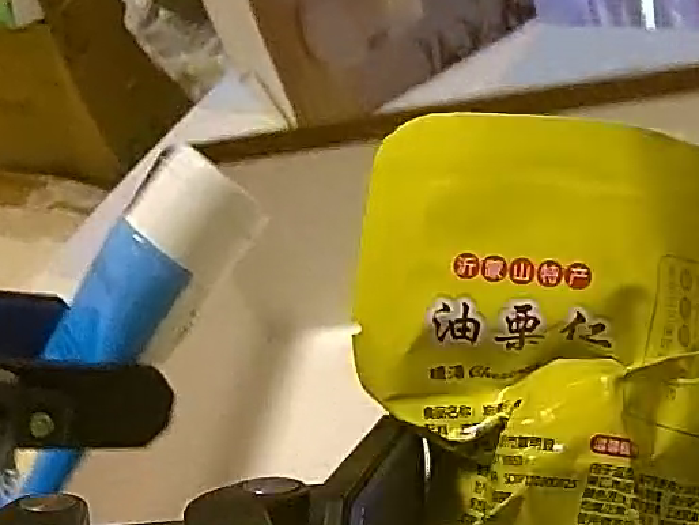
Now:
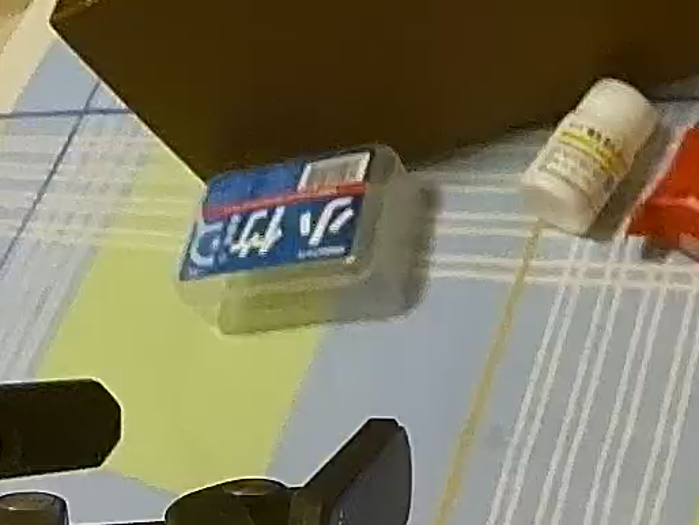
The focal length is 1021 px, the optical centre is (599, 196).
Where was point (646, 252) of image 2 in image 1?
out of view
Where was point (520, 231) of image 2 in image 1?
out of view
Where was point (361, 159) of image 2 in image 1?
out of view
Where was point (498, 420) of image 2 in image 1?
out of view
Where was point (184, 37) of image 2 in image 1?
out of view
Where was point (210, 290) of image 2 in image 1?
out of view
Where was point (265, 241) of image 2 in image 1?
out of view
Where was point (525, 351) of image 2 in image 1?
out of view
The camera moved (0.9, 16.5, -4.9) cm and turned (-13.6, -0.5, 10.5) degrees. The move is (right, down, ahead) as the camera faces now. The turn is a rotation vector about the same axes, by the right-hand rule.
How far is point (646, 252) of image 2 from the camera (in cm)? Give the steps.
In image 1: out of view, so can't triangulate
Depth by eye ≈ 31.8 cm
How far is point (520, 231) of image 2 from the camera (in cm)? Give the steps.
In image 1: out of view, so can't triangulate
Depth by eye ≈ 33.9 cm
